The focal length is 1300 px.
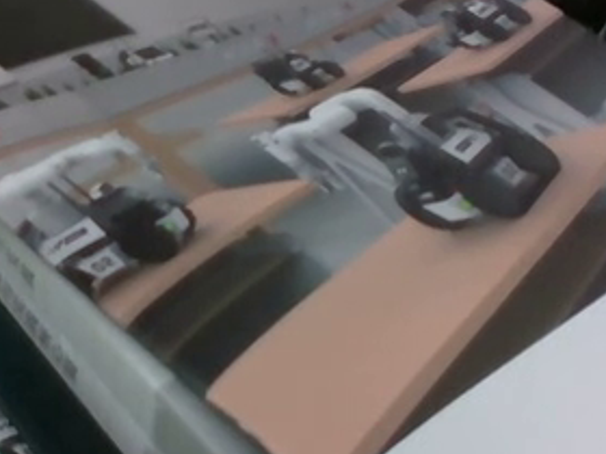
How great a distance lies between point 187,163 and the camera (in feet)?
1.01

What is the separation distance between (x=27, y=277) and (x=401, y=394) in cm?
9.0

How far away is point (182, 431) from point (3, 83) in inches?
4.07

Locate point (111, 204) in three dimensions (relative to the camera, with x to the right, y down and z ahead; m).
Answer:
(-0.043, -0.005, 0.291)

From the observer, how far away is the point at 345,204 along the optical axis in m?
0.31

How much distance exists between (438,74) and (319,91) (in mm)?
42

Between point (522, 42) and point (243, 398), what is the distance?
18.7 centimetres

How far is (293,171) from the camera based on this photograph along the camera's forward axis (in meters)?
0.32

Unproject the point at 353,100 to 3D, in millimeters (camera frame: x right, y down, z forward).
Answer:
(13, -34, 353)

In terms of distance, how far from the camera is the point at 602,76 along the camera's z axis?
399mm

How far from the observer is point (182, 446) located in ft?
0.88

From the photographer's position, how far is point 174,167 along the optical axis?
307mm

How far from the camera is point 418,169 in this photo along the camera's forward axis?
33.6 cm

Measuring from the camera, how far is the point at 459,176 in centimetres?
33.9

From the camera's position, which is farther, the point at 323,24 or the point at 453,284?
the point at 323,24

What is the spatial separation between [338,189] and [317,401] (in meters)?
0.07

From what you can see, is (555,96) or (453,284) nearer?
(453,284)

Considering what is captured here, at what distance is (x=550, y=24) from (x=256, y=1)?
96 mm

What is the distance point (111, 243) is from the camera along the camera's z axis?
28.1cm

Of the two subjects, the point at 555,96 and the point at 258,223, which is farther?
the point at 555,96

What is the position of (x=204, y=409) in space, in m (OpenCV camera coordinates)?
(-0.020, 0.037, 0.261)
